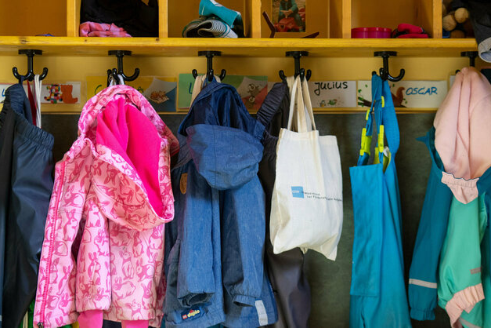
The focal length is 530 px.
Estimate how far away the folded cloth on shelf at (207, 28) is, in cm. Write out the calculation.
Opposite edges: (181, 34), (238, 34)
Real size ~ 17.6 cm
Size in the image = 238 - 181 = 57 px
Distance = focal length * real size / size in the image = 530 * 17.6 / 57 = 163.6 cm
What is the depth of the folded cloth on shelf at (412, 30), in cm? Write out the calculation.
Opposite edges: (391, 34), (428, 34)
Real size ~ 12.0 cm
Size in the image = 428 - 391 = 37 px
Distance = focal length * real size / size in the image = 530 * 12.0 / 37 = 171.9 cm
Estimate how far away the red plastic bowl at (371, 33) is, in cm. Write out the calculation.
Opposite edges: (351, 32), (391, 32)
Real size ~ 13.3 cm
Size in the image = 391 - 351 = 40 px
Distance = focal length * real size / size in the image = 530 * 13.3 / 40 = 176.2 cm
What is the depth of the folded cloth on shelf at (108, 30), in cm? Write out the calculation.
Opposite edges: (79, 35), (131, 35)
Real size ~ 16.4 cm
Size in the image = 131 - 79 = 52 px
Distance = focal length * real size / size in the image = 530 * 16.4 / 52 = 167.2 cm
